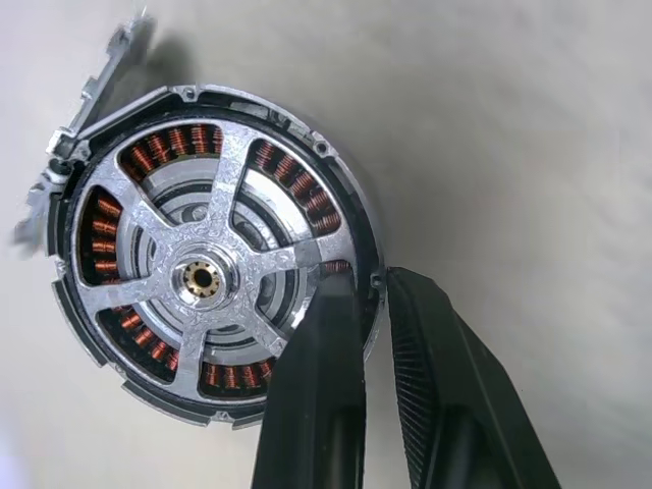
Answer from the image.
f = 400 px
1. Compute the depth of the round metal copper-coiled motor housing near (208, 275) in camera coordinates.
~0.10 m
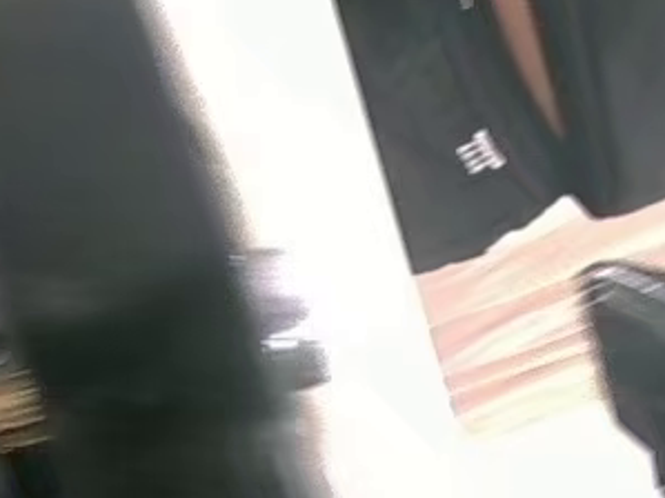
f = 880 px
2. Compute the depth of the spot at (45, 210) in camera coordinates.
~0.07 m
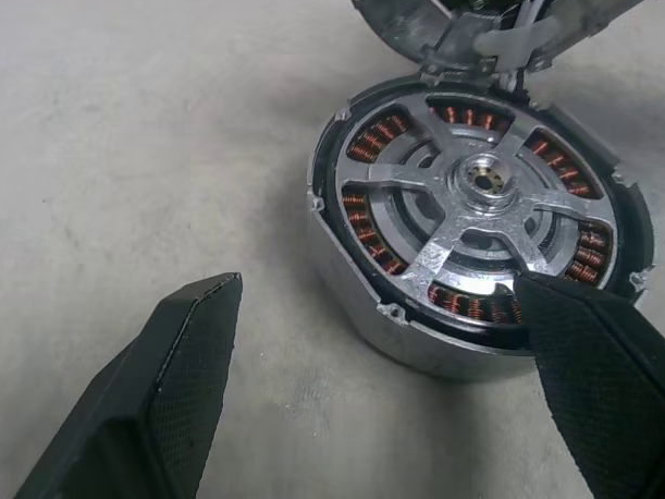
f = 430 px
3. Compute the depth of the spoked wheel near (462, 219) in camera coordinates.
~0.11 m
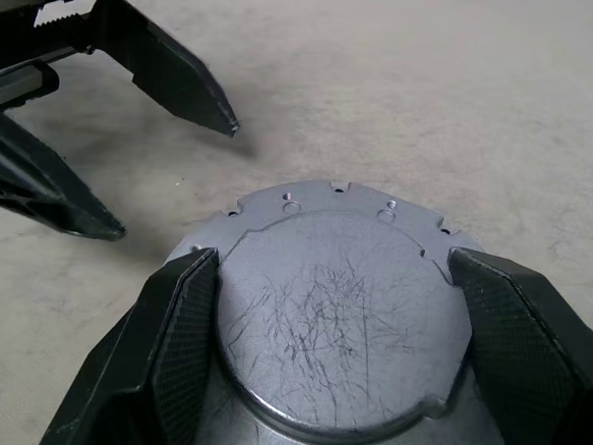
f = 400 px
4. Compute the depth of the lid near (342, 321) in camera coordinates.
~0.09 m
